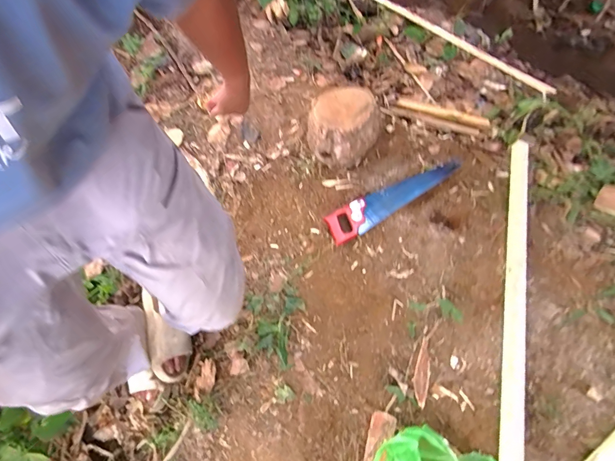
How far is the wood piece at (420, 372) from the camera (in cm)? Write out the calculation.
Endpoints: (424, 335), (420, 408)
Physical size ~ 17.5 cm
Apparent size = sqrt((424 - 420)**2 + (408 - 335)**2) = 73 px
Focal length ~ 360 px
Depth = focal length * physical size / apparent size = 360 * 17.5 / 73 = 86.3 cm
